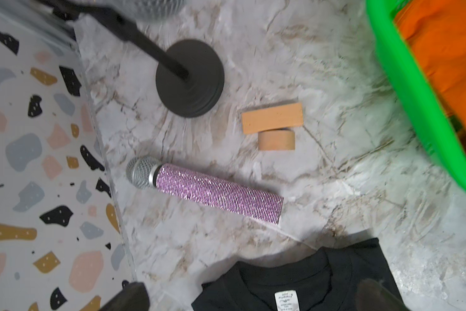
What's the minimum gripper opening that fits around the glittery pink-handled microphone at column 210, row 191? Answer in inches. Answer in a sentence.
A grasp on the glittery pink-handled microphone at column 210, row 191 requires a jaw opening of about 1.5in.
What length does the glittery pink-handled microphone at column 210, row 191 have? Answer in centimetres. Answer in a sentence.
The length of the glittery pink-handled microphone at column 210, row 191 is about 22.9cm.
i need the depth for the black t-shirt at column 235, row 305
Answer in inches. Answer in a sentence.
Relative to the camera, the black t-shirt at column 235, row 305 sits at a depth of 11.6in.
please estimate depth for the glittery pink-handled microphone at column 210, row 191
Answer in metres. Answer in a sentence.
The glittery pink-handled microphone at column 210, row 191 is at a depth of 0.291m.
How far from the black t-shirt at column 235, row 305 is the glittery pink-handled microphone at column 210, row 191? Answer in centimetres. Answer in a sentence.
A straight line from the glittery pink-handled microphone at column 210, row 191 to the black t-shirt at column 235, row 305 would be 15.3cm long.
